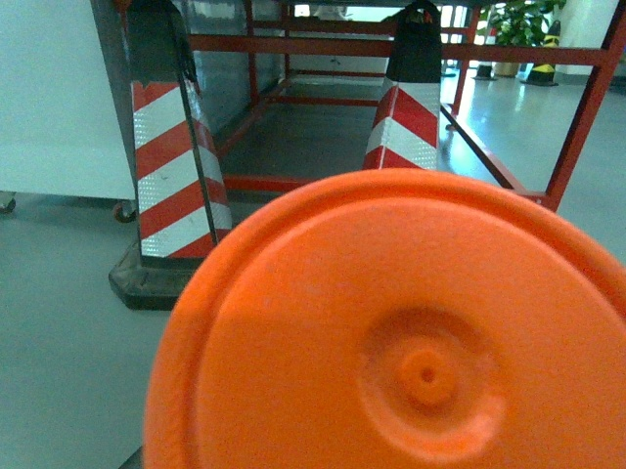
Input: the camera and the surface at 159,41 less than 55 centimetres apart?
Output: No
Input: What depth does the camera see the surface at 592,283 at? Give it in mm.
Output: 73 millimetres
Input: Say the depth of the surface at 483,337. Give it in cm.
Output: 7.3 centimetres
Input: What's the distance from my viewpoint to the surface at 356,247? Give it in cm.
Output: 7.8 centimetres
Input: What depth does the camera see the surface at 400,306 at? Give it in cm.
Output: 7.4 centimetres
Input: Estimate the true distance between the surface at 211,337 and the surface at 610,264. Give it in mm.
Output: 77 millimetres
